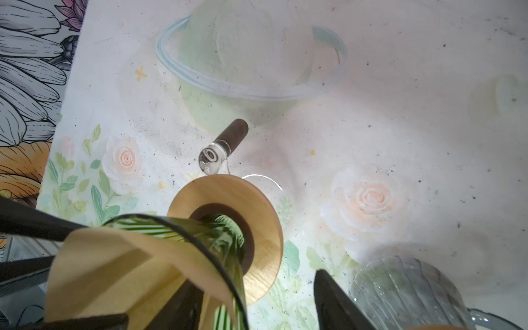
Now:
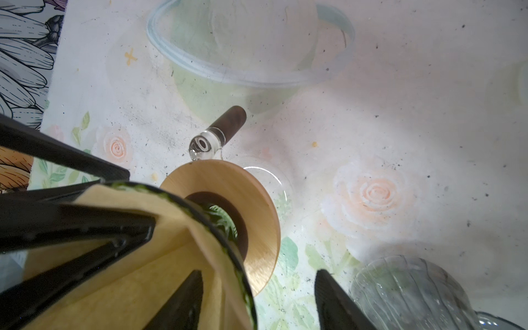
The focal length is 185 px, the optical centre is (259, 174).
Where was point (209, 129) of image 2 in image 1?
[215, 141]
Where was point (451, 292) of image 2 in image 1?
[444, 289]
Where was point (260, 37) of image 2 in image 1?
[261, 55]
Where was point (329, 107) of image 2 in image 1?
[325, 118]
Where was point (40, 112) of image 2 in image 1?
[52, 125]
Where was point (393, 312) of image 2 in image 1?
[391, 311]
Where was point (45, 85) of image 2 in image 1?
[58, 99]
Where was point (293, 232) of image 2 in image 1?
[294, 236]
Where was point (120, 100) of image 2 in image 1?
[130, 113]
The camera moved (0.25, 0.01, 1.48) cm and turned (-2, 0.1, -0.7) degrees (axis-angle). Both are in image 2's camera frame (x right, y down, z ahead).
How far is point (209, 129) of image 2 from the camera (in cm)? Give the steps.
In image 1: (215, 141)
Lens distortion: small
With the camera's turn undone = (215, 141) rotated by (2, -0.1, 0.7) degrees = (215, 134)
Disparity in x = 215 - 209 = 6 px, too small to triangulate
Depth by eye: about 15.3 cm
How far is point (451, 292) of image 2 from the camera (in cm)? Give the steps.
In image 1: (444, 289)
Lens distortion: small, but non-square pixels can throw off triangulation
Depth by eye: about 16.5 cm
